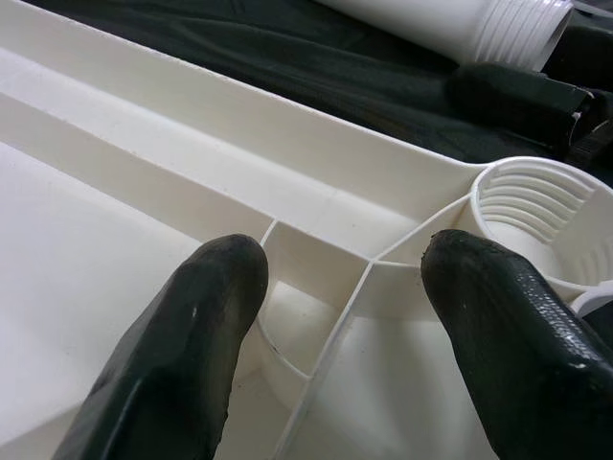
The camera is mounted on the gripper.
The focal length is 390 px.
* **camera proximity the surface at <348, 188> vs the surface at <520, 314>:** surface at <520, 314>
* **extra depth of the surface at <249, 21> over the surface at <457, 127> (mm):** 46
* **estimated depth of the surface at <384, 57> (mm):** 223
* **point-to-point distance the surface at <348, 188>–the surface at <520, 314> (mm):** 101
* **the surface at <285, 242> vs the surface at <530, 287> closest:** surface at <530, 287>
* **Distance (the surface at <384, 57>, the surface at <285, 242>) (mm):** 151
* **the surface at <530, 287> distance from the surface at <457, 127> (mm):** 133
